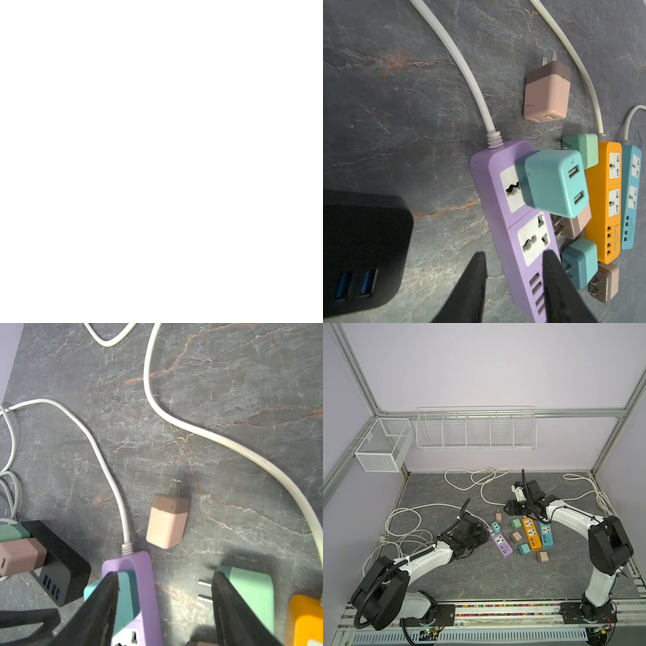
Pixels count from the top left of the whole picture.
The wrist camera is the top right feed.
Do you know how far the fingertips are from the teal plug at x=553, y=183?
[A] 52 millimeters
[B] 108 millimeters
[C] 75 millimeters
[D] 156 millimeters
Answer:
A
